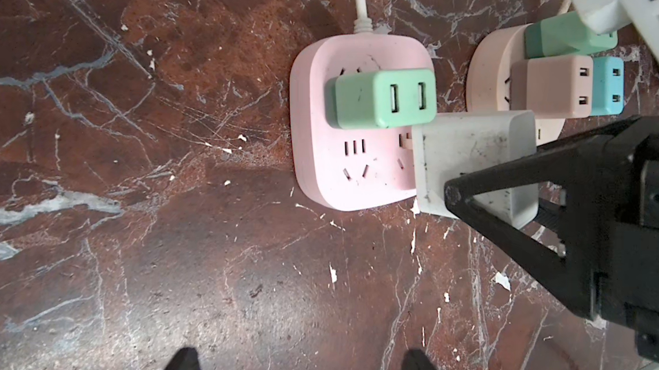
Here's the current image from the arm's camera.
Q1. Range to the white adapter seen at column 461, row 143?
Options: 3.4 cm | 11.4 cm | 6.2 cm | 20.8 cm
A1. 20.8 cm

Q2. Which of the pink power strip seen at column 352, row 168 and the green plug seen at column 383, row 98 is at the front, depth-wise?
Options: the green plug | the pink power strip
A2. the green plug

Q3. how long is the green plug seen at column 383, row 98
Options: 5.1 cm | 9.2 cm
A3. 5.1 cm

